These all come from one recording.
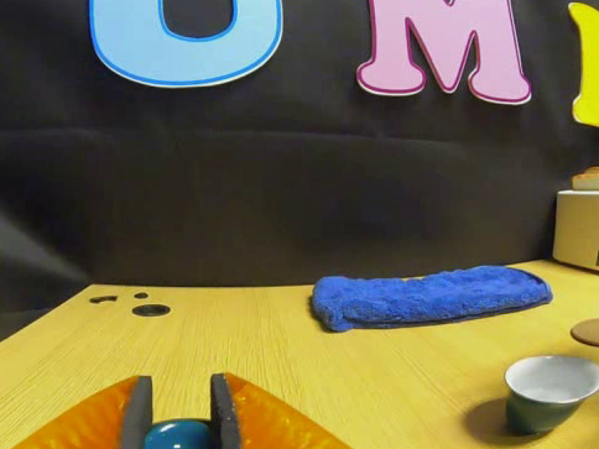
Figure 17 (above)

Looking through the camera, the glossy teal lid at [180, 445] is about 9.9 cm away.
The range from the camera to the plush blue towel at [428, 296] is 53.5 cm.
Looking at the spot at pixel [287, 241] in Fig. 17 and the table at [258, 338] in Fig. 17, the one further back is the spot at pixel [287, 241] in Fig. 17.
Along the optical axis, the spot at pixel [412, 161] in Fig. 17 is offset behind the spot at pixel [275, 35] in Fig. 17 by 11.1 cm.
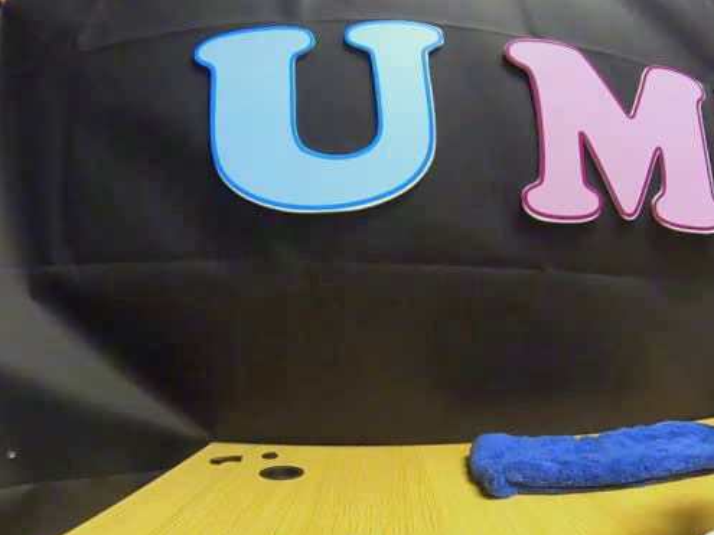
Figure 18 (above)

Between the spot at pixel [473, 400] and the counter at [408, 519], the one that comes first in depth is the counter at [408, 519].
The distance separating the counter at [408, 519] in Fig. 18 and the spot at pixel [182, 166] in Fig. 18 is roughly 55.6 cm.
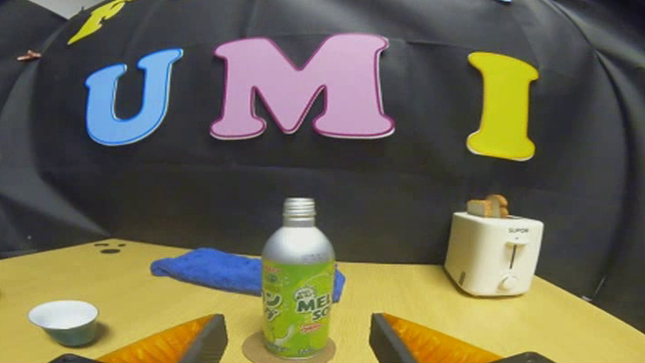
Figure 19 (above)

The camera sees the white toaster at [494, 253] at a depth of 38.6 cm.
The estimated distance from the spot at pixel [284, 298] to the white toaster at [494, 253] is 34.7 cm.
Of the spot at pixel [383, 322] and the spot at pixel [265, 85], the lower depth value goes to the spot at pixel [383, 322].
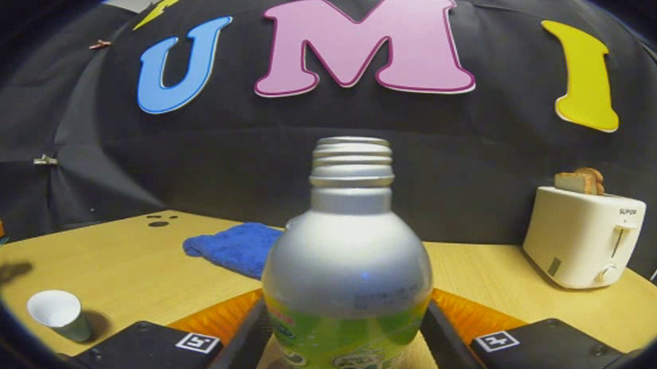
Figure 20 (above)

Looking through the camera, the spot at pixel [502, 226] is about 38.7 cm away.
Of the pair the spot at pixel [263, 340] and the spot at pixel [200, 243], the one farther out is the spot at pixel [200, 243].
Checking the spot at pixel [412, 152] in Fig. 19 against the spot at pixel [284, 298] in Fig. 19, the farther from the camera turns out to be the spot at pixel [412, 152] in Fig. 19.
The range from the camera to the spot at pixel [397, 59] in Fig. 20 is 35.3 cm.
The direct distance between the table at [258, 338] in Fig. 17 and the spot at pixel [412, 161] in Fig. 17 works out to 40.4 cm.
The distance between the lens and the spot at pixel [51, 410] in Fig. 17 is 23.1 cm.
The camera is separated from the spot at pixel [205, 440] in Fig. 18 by 62.8 cm.
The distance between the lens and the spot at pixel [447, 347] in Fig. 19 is 9.5 cm.
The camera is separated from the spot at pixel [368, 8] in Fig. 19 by 53.2 cm.
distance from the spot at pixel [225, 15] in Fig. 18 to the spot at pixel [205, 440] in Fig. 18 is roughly 73.9 cm
